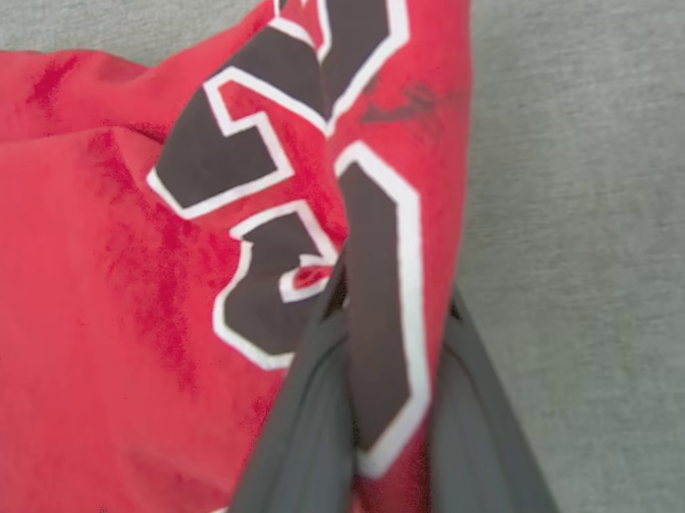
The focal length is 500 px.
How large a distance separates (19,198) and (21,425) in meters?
0.06

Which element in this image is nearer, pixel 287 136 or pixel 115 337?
pixel 287 136

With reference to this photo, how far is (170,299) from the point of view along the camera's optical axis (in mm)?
126

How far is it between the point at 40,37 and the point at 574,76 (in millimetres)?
208

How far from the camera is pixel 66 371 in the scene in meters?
0.14

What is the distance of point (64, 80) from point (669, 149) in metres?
0.18

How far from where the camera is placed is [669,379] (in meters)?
0.13

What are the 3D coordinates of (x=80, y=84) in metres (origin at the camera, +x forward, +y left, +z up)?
(0.154, 0.081, 0.053)

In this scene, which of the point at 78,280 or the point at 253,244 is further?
the point at 78,280

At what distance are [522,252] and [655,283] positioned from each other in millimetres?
37

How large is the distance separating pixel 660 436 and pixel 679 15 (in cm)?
12.1

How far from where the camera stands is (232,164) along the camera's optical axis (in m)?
0.10

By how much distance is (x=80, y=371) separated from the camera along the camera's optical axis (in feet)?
0.44

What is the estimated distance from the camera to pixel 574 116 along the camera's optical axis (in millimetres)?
139

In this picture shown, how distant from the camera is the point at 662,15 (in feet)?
0.43

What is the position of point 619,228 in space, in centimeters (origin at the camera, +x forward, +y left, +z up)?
(13.6, -7.9, 0.8)

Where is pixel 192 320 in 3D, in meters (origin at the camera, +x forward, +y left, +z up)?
(0.125, 0.036, -0.015)

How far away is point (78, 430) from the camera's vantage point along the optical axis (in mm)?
138

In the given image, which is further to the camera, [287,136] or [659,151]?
[659,151]

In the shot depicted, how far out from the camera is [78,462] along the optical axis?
0.14m

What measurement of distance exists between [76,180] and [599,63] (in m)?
0.15
